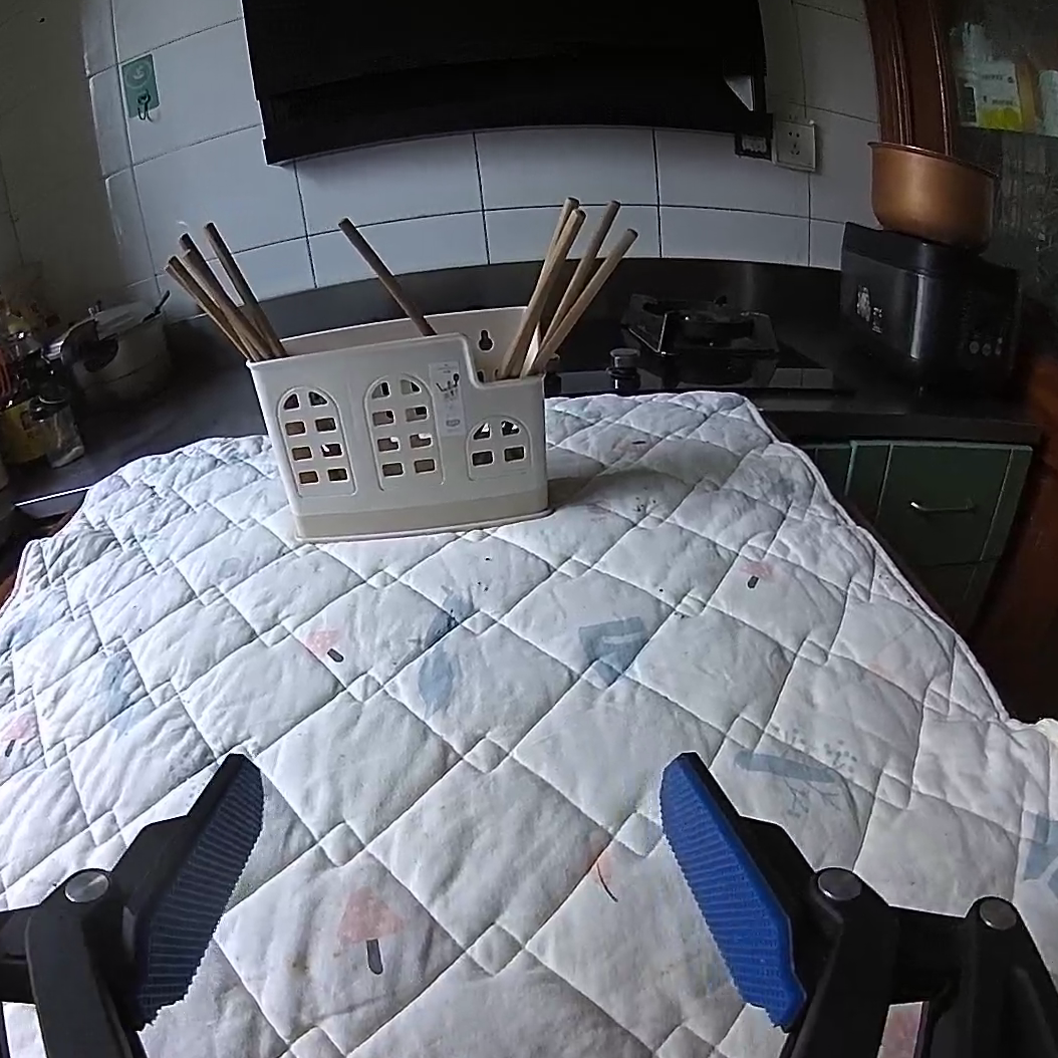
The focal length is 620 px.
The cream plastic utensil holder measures 18.4 cm across.
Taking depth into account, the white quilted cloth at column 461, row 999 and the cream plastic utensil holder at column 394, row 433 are 32.9 cm apart.
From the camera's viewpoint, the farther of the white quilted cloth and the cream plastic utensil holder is the cream plastic utensil holder.
